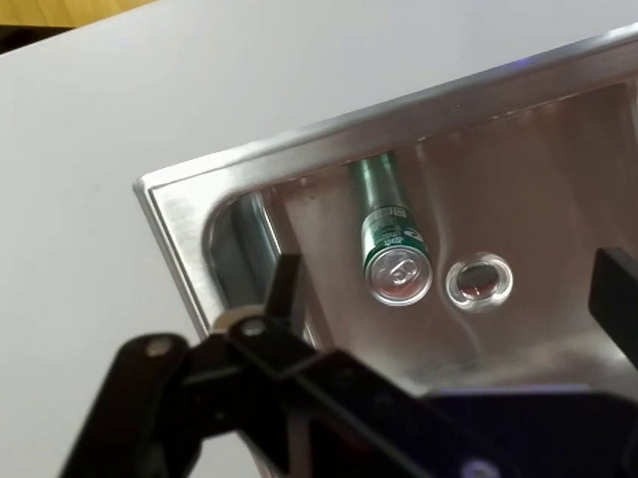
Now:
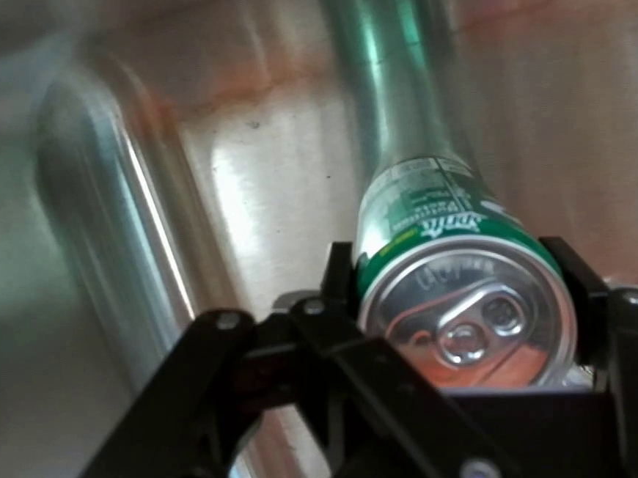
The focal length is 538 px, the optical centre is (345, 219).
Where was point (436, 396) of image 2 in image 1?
on the gripper
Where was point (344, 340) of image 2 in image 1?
on the gripper
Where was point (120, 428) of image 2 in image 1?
on the gripper
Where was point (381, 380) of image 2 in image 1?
on the gripper
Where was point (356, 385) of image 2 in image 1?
on the gripper
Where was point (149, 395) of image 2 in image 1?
on the gripper
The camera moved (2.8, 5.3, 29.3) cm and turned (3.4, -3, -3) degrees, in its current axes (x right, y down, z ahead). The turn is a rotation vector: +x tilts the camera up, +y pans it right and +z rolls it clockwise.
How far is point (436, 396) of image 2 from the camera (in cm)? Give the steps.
Same point in image 1: it moves with the camera, so can't triangulate
Estimated depth: about 8.7 cm
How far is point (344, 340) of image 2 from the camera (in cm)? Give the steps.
Same point in image 1: it moves with the camera, so can't triangulate
Estimated depth: about 10.7 cm
